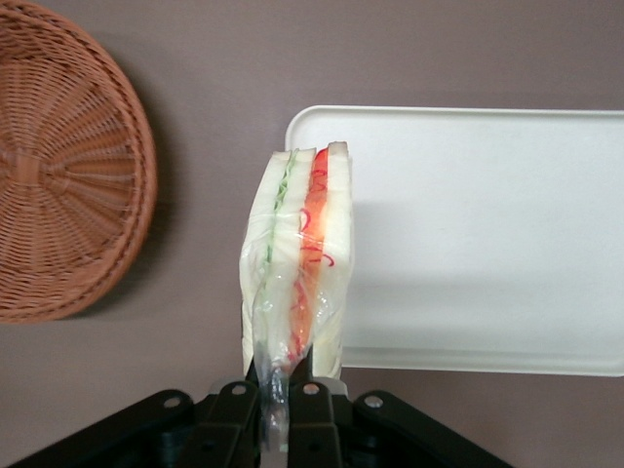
By my estimate, the basket at pixel 58,172 is 14.8 in from the camera.
The depth at the spot at 369,338 is 15.8 in.
The spot at 555,143 is at a depth of 14.6 in.
